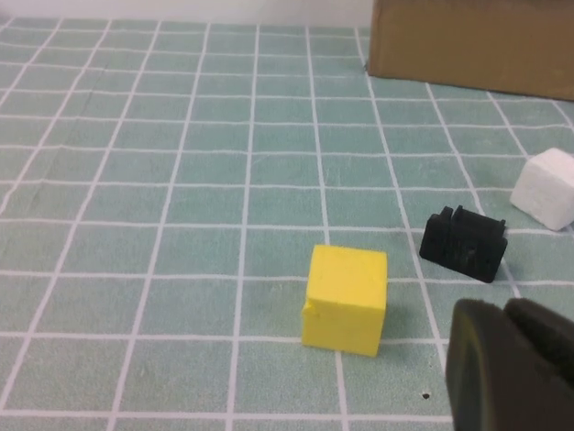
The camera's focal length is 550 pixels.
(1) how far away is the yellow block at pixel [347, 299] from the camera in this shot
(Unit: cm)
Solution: ~23.9 cm.
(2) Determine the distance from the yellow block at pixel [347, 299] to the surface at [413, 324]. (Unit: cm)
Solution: ~5.3 cm.
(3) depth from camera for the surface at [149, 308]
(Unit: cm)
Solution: ~27.7 cm.
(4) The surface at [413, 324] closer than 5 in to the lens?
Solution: No.
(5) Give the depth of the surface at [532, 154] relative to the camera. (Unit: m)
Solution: ~0.395 m.
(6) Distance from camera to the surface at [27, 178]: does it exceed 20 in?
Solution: No.
